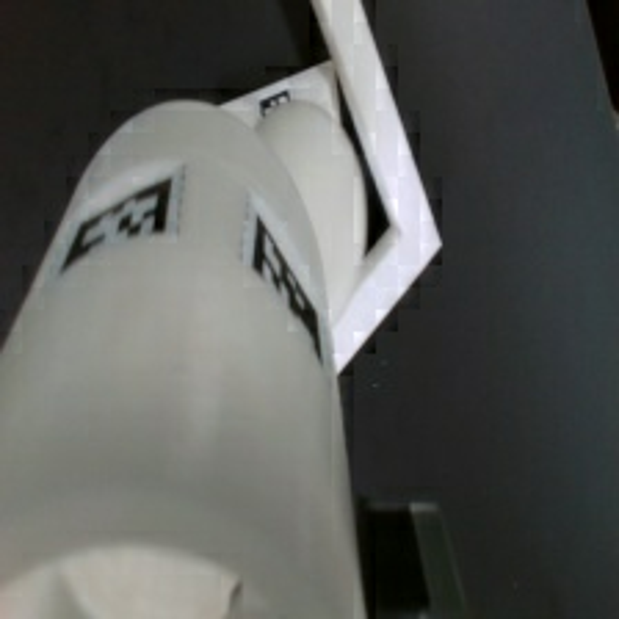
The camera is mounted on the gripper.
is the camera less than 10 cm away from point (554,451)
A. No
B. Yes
A
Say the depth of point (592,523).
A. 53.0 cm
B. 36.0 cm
B
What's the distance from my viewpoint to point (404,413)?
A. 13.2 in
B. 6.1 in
A
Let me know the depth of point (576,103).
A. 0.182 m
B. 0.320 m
B
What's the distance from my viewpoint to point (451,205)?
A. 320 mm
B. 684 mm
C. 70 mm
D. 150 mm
A
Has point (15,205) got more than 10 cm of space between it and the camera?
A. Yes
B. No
A
